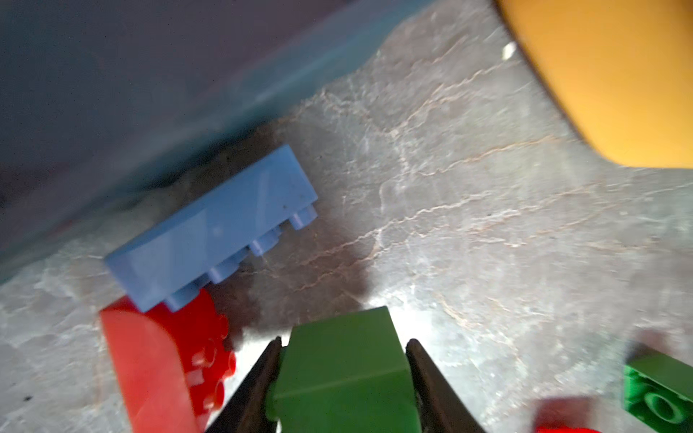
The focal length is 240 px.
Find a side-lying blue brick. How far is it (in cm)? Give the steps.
Location: (191, 251)
Edges: (126, 292), (307, 179)
Size in the image = √((307 - 126)² + (292 - 179)²) = 213 px
Actual size ≈ 6.4 cm
Depth = focal length × actual size / size in the image = 240 × 6.4 / 213 = 7.2 cm
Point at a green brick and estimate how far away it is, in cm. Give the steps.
Location: (343, 388)
Edges: (279, 370), (409, 370)
Size in the image = 409 - 279 = 130 px
Actual size ≈ 3.9 cm
Depth = focal length × actual size / size in the image = 240 × 3.9 / 130 = 7.2 cm
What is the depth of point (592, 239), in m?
0.139
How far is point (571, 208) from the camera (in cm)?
13.4
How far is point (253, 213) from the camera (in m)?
0.078
